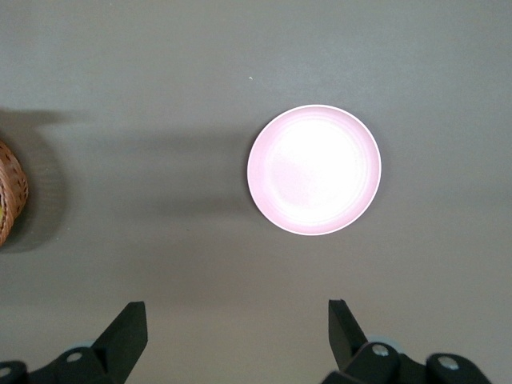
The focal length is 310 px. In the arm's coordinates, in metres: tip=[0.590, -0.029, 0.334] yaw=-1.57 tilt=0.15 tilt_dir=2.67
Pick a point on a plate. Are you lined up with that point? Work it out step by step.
Plate: pixel (314, 166)
Going straight down, the gripper lands at: (262, 181)
Error right in the picture ~ 0.078 m
Error up in the picture ~ 0.023 m
Picture right, in the arm's axes = (cos(yaw), sin(yaw)) = (cos(-1.57), sin(-1.57)) = (0.001, -1.000)
Picture up, in the arm's axes = (-sin(yaw), cos(yaw)) = (1.000, 0.001)
Move = error right * picture right + error up * picture up = 0.078 * (0.001, -1.000) + 0.023 * (1.000, 0.001) = (0.023, -0.078) m
New position = tip + move = (0.590, -0.029) + (0.023, -0.078) = (0.613, -0.107) m
Distance to move = sqrt(0.023**2 + (-0.078)**2) = 0.081 m
Lined up (within 0.02 m)? 0.081 >= 0.02, so no
